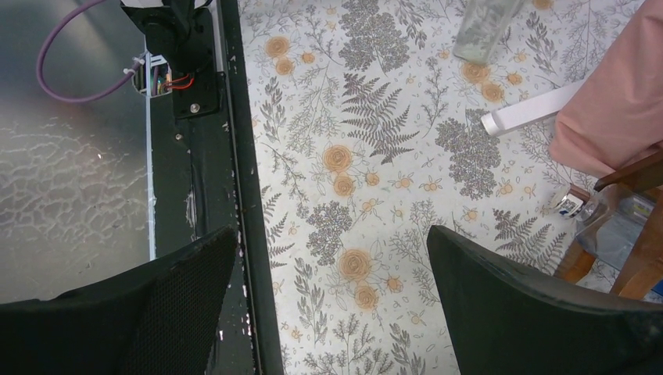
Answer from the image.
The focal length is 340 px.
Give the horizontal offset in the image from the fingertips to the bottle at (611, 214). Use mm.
290 mm right.
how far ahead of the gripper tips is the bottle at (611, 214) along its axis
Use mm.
~125 mm.
